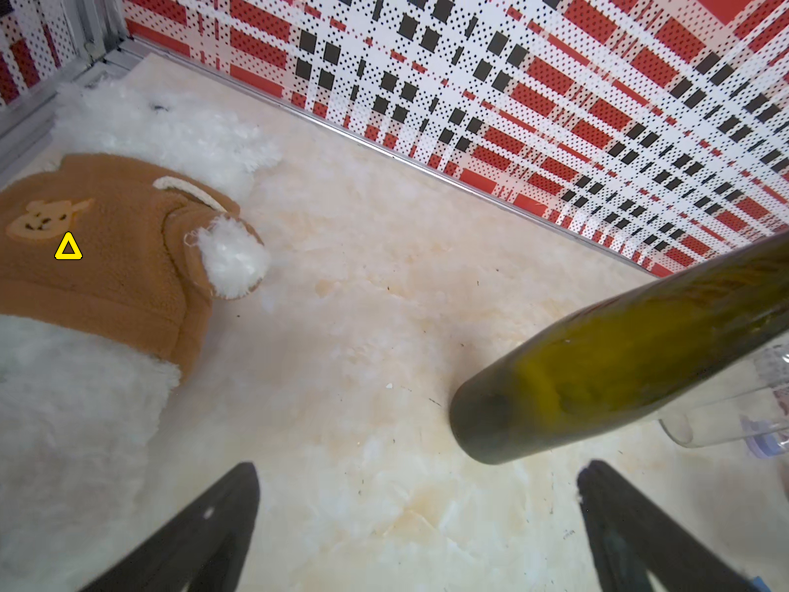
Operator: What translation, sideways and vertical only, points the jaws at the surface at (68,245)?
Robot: 18 centimetres to the left and 3 centimetres up
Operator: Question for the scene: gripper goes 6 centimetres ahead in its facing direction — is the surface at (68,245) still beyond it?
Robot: yep
